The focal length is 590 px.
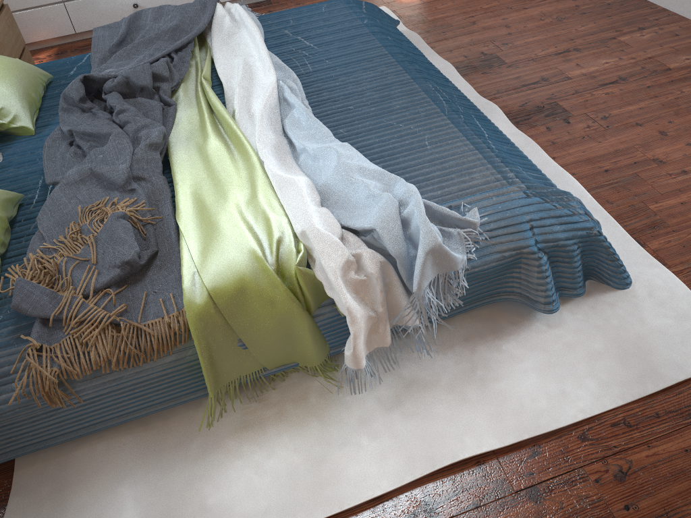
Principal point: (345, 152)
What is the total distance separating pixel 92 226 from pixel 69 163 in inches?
13.2

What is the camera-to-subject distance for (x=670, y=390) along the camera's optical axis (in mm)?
1393

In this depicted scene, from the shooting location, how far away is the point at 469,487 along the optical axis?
127 centimetres

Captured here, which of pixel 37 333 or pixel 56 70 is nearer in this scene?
pixel 37 333

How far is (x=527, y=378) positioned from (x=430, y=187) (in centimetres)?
54

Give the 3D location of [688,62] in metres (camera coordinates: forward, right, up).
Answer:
(2.63, 1.53, 0.40)

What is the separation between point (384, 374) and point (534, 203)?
595mm

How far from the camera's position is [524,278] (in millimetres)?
1549

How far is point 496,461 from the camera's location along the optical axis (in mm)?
1307

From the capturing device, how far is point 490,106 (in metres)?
2.47

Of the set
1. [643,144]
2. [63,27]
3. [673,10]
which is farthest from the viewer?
[63,27]

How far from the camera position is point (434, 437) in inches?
52.7

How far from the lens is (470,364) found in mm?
1478

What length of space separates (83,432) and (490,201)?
45.5 inches

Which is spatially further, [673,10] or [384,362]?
[673,10]

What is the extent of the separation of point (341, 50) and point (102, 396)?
157 centimetres

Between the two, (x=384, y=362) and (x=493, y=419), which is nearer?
(x=493, y=419)

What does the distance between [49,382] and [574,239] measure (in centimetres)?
131

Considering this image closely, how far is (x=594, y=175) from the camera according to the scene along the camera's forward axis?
6.79 ft

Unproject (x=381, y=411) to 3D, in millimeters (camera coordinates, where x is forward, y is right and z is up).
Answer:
(1415, 87, -622)

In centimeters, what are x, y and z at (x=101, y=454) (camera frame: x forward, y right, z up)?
(141, -58, -72)

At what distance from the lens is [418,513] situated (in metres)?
1.24

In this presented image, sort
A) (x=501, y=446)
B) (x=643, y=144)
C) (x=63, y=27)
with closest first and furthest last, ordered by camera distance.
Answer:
1. (x=501, y=446)
2. (x=643, y=144)
3. (x=63, y=27)
